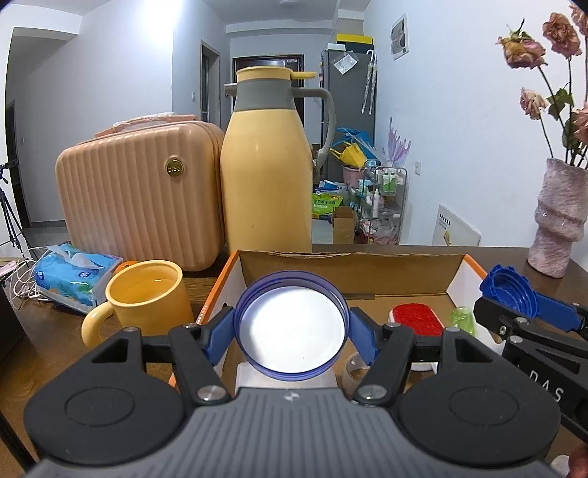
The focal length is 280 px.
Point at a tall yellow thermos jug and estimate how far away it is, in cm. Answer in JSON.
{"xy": [266, 173], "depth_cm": 35.5}
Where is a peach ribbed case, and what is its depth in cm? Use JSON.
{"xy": [136, 195], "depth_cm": 35.5}
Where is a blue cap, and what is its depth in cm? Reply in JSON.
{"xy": [509, 294], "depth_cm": 15.7}
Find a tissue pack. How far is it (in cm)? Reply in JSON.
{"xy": [70, 270], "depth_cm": 29.9}
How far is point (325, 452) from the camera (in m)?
0.041
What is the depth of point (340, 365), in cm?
26.9
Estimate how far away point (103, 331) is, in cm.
29.3
